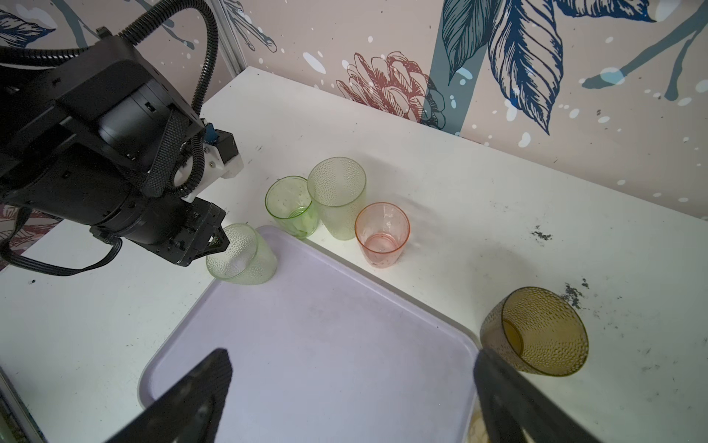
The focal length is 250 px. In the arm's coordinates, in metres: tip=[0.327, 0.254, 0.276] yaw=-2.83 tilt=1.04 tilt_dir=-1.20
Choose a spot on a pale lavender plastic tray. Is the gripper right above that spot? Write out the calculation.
Pale lavender plastic tray: pixel (352, 368)
Where the gripper would land: (370, 378)
Gap right in the image ≈ -0.022 m
Gap up in the image ≈ 0.011 m
Image right, in the arm's axes = (cos(yaw), sin(yaw)) = (cos(-2.83), sin(-2.83)) = (-0.952, -0.307)
Image up, in the arm's axes = (-sin(yaw), cos(yaw)) = (0.307, -0.952)
Move = gap right * image right + gap up * image up = -0.022 * (-0.952, -0.307) + 0.011 * (0.307, -0.952) = (0.024, -0.004) m
Goal = tip + move = (0.327, 0.254) + (0.024, -0.004) = (0.351, 0.250) m
Length of the move = sqrt(0.024^2 + (-0.004)^2) = 0.024 m
Lined up (within 0.02 m)? 0.024 >= 0.02, so no
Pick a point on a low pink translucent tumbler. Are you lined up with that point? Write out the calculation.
Low pink translucent tumbler: pixel (382, 226)
Where the gripper would land: (370, 378)
Gap right in the image ≈ 0.028 m
Gap up in the image ≈ 0.193 m
Image right, in the arm's axes = (cos(yaw), sin(yaw)) = (cos(-2.83), sin(-2.83)) = (-0.952, -0.307)
Image up, in the arm's axes = (-sin(yaw), cos(yaw)) = (0.307, -0.952)
Move = gap right * image right + gap up * image up = 0.028 * (-0.952, -0.307) + 0.193 * (0.307, -0.952) = (0.033, -0.192) m
Goal = tip + move = (0.327, 0.254) + (0.033, -0.192) = (0.360, 0.062) m
Length of the move = sqrt(0.033^2 + (-0.192)^2) = 0.195 m
Lined up (within 0.02 m)? 0.195 >= 0.02, so no
